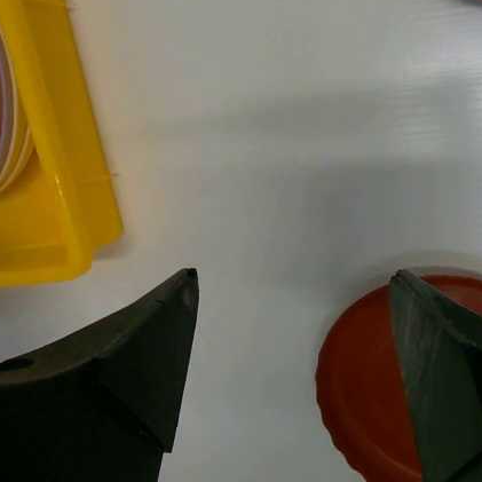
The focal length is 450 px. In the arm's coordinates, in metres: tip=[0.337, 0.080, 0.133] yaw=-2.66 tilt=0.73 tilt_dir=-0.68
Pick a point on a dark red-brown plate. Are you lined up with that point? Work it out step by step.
Dark red-brown plate: pixel (360, 395)
Where the gripper would land, going straight down: (372, 203)
Error right in the image ≈ -0.004 m
Error up in the image ≈ -0.137 m
Image right, in the arm's axes = (cos(yaw), sin(yaw)) = (cos(-2.66), sin(-2.66)) = (-0.886, -0.463)
Image up, in the arm's axes = (-sin(yaw), cos(yaw)) = (0.463, -0.886)
Move = error right · image right + error up · image up = -0.004 · (-0.886, -0.463) + (-0.137) · (0.463, -0.886) = (-0.060, 0.123) m
Goal = tip + move = (0.337, 0.080) + (-0.060, 0.123) = (0.277, 0.203) m
Length of the move = √((-0.060)² + 0.123²) = 0.137 m
Lined up (within 0.02 m)? 0.137 ≥ 0.02, so no
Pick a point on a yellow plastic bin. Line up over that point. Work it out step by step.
Yellow plastic bin: pixel (39, 232)
Where the gripper would land, going straight down: (372, 203)
Error right in the image ≈ -0.278 m
Error up in the image ≈ -0.041 m
Image right, in the arm's axes = (cos(yaw), sin(yaw)) = (cos(-2.66), sin(-2.66)) = (-0.886, -0.463)
Image up, in the arm's axes = (-sin(yaw), cos(yaw)) = (0.463, -0.886)
Move = error right · image right + error up · image up = -0.278 · (-0.886, -0.463) + (-0.041) · (0.463, -0.886) = (0.227, 0.165) m
Goal = tip + move = (0.337, 0.080) + (0.227, 0.165) = (0.564, 0.245) m
Length of the move = √(0.227² + 0.165²) = 0.281 m
Lined up already (within 0.02 m)? 0.281 ≥ 0.02, so no
